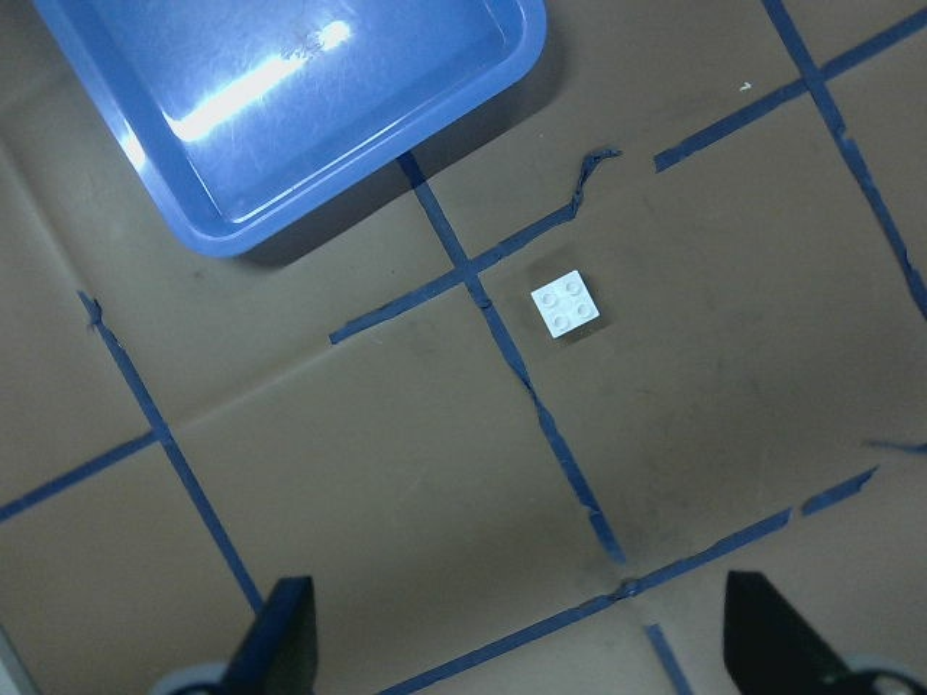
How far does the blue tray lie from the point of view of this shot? 17.2 inches.
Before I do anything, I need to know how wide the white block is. 1.2 inches.
